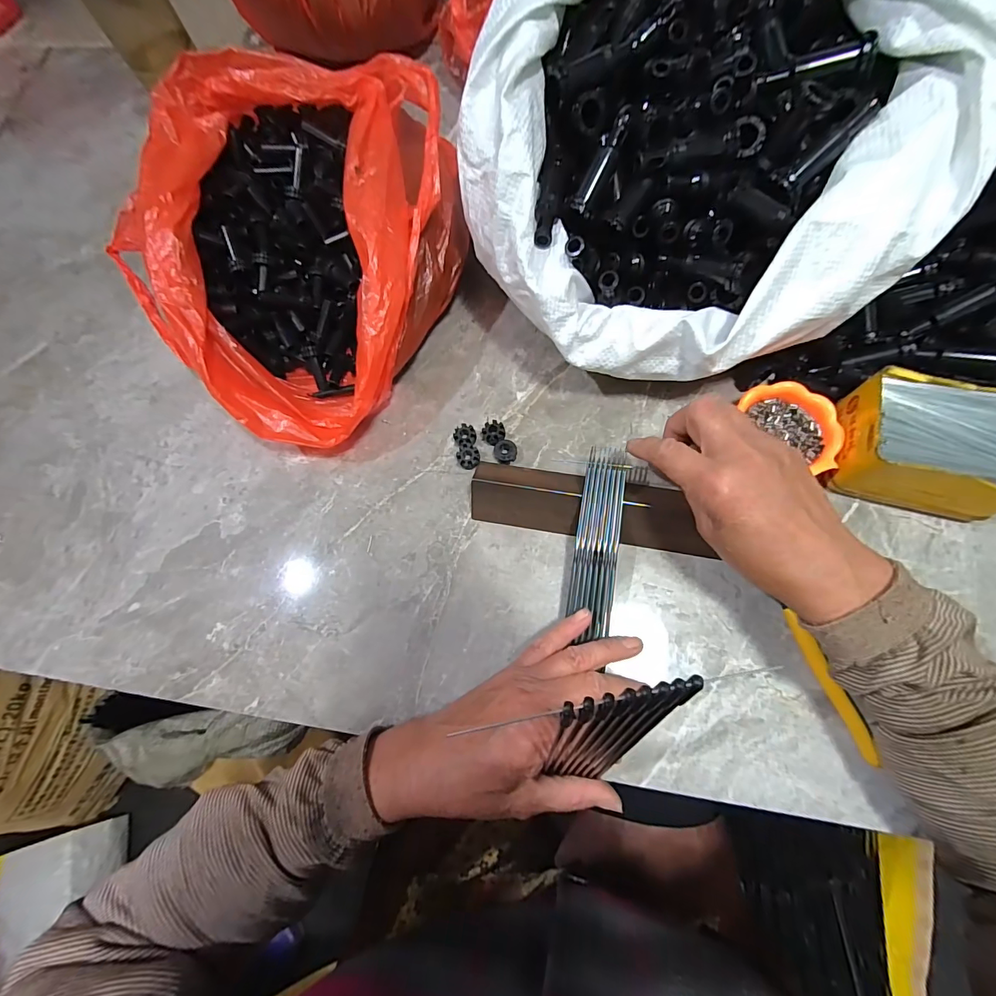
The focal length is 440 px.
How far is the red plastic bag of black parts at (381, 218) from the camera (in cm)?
37.9
